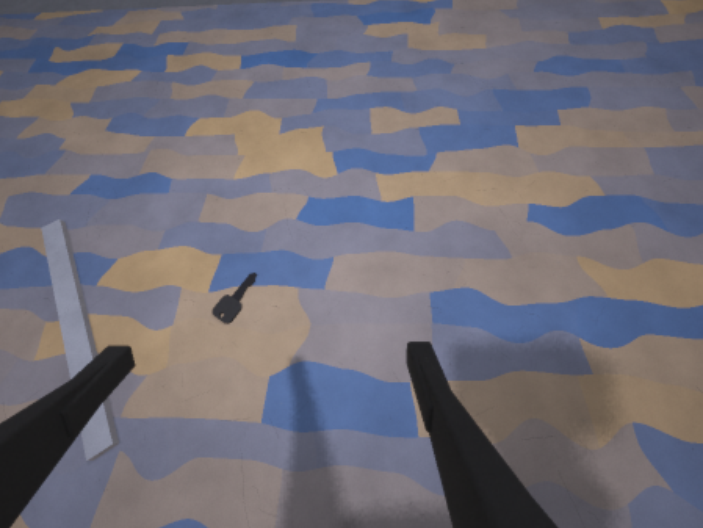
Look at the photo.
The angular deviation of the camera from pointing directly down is 25 degrees.
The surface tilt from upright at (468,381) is 90 degrees.
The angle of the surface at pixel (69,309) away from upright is 90 degrees.
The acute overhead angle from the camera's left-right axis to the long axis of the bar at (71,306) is 56 degrees.
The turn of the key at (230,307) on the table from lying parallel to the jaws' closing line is 57 degrees.
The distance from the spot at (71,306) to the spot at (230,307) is 12.9 centimetres.
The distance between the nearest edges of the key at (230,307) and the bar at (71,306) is 8.6 centimetres.
